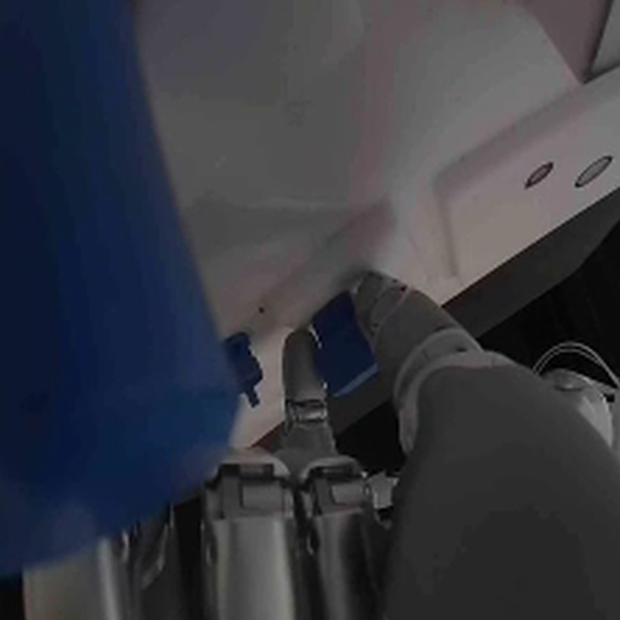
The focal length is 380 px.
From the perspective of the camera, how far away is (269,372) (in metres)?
0.191

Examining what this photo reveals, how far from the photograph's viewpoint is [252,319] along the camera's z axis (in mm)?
139

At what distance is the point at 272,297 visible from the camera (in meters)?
0.129

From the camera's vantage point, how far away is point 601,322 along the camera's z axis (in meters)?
1.202

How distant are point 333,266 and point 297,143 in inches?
1.90

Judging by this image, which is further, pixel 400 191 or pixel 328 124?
pixel 400 191

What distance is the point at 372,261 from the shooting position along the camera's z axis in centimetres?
13.1

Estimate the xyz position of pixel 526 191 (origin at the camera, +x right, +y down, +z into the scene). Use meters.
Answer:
(0.087, -0.044, 0.139)

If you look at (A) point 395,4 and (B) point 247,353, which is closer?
(A) point 395,4

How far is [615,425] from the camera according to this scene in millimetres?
296

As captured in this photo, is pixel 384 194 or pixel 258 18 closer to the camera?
pixel 258 18

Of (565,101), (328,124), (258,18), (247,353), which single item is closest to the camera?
(258,18)

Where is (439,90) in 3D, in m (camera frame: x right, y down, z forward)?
(0.029, -0.044, 0.083)

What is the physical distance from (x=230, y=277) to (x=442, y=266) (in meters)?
0.119

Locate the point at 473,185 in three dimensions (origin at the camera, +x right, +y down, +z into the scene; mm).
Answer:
(53, -35, 117)

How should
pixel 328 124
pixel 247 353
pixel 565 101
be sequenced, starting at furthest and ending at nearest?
1. pixel 247 353
2. pixel 565 101
3. pixel 328 124

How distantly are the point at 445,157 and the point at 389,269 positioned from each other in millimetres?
47

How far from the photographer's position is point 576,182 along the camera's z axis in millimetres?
155

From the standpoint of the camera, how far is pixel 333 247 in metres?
0.121

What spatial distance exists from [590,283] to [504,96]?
156.6 cm

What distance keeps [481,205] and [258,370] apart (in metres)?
0.098

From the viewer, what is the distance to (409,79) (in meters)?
0.077

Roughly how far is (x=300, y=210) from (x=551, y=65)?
0.257ft
